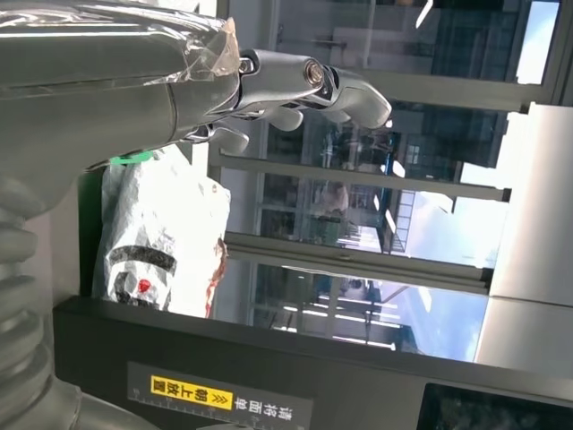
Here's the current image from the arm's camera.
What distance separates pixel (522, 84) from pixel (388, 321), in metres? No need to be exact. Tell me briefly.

Looks like 1.5m.

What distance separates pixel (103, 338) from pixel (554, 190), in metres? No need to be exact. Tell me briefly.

Looks like 2.2m.

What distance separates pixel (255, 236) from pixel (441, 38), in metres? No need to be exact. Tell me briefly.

Looks like 1.6m.

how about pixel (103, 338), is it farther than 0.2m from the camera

yes

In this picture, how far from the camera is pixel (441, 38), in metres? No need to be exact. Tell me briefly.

The camera is 2.1m from pixel (441, 38).

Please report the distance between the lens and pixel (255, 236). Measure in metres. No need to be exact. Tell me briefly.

Pixel (255, 236) sits about 2.5m away.

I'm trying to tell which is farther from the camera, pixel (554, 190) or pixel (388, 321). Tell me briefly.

Farther: pixel (388, 321)

